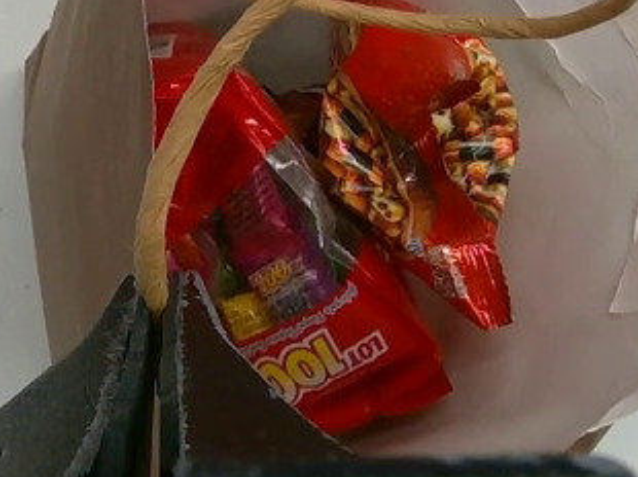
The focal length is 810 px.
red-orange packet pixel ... column 429, row 142
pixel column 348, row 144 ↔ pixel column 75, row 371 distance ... 7in
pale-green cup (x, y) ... not in view
